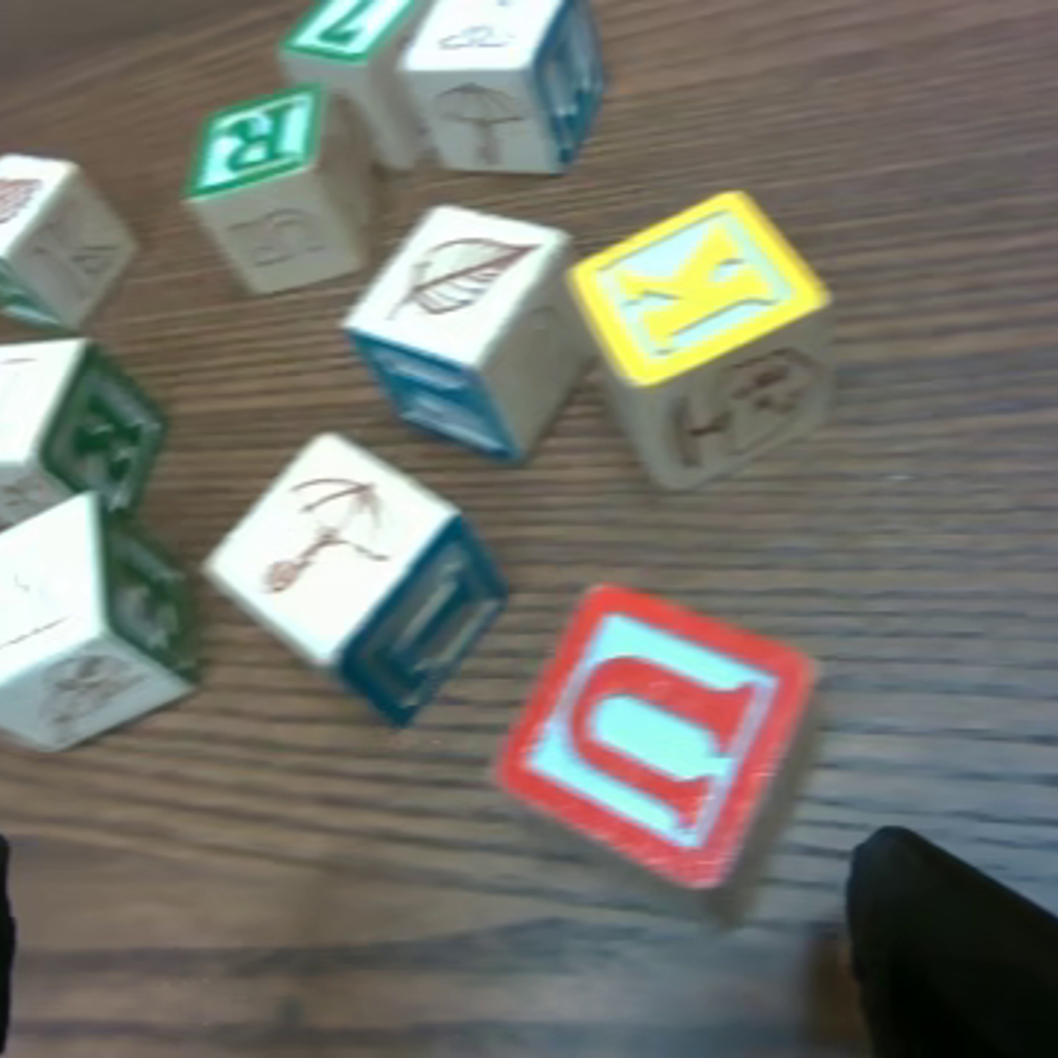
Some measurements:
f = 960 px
<question>From this view, does the cube located at [354, 562] appear wider than 20 millimeters?</question>
<answer>yes</answer>
<question>In the image, going from the red block located at [653, 753] to the cube located at [354, 562], is the direction up or down?</question>
<answer>up</answer>
<question>To put the blue block located at [439, 612] where the pale block located at [66, 650] is, should it go right or left in the photo?</question>
<answer>left</answer>
<question>With the blue block located at [439, 612] as the goal, is the required motion of the red block located at [653, 753] to the left or to the right in the image?</question>
<answer>left</answer>
